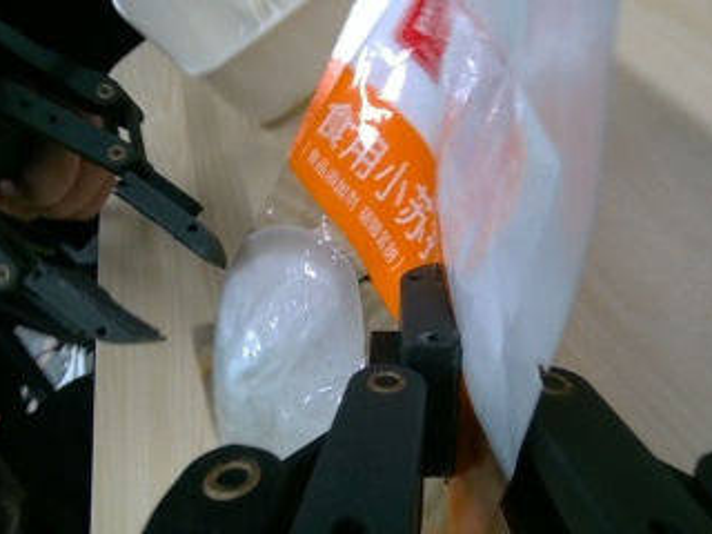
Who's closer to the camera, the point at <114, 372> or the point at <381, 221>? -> the point at <381, 221>
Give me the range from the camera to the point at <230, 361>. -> 17.3 cm
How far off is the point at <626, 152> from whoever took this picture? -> 16.7 cm
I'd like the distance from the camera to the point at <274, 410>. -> 15.8 cm
